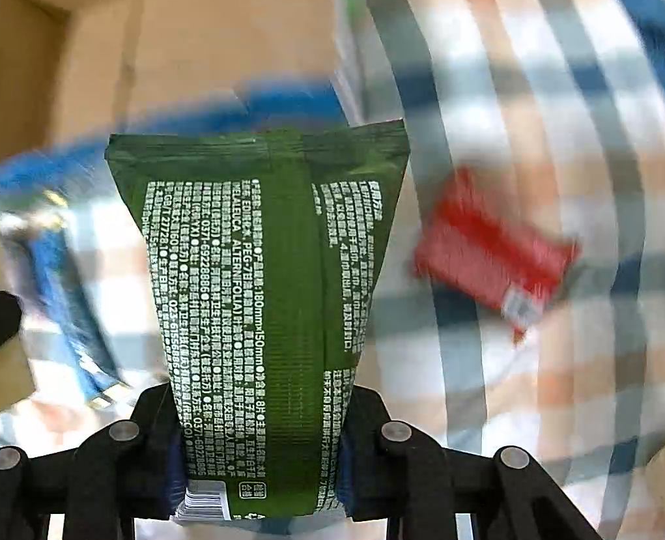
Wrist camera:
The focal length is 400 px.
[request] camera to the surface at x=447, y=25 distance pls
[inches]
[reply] 9.0 inches
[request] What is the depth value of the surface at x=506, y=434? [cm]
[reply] 22.2 centimeters
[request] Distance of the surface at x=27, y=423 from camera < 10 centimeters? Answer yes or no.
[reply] no
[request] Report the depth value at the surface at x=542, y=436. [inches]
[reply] 8.6 inches
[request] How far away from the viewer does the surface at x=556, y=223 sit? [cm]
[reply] 21.9 centimeters
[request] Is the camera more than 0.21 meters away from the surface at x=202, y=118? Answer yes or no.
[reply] no
